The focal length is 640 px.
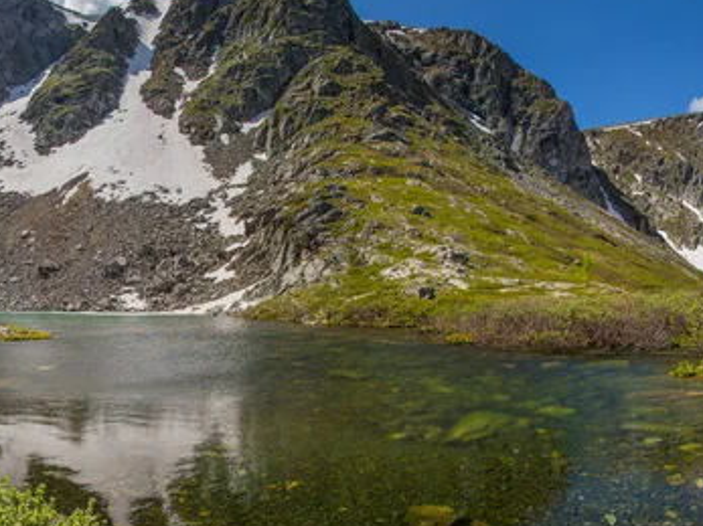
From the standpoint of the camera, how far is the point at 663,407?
31534 millimetres

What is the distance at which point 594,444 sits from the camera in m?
25.2

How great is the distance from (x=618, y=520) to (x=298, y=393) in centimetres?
2077

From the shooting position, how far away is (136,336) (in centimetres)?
7103

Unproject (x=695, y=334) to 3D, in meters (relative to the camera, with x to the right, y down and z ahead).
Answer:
(26.20, 5.61, 53.43)

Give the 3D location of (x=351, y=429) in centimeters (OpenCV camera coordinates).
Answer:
(-12, 712, 2732)

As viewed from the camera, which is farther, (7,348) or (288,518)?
(7,348)

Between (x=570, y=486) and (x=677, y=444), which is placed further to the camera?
(x=677, y=444)

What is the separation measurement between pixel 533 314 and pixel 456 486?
4311 cm

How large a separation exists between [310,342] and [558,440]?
3876 centimetres

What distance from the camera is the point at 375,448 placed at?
24431mm

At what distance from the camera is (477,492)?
19607 millimetres

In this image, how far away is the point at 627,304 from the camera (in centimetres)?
5920

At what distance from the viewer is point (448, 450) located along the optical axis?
79.4 ft

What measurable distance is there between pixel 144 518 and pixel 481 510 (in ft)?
30.1

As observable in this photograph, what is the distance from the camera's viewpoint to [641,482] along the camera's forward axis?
812 inches

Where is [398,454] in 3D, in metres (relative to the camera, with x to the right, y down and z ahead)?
(1.57, 6.96, 23.57)

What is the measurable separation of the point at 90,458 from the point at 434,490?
12187 millimetres

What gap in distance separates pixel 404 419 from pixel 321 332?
4525 cm

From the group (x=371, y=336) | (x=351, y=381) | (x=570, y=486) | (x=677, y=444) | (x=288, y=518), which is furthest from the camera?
(x=371, y=336)

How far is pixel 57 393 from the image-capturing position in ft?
115

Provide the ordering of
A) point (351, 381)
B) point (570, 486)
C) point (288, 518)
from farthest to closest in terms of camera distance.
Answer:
1. point (351, 381)
2. point (570, 486)
3. point (288, 518)

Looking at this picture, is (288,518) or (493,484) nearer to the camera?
(288,518)
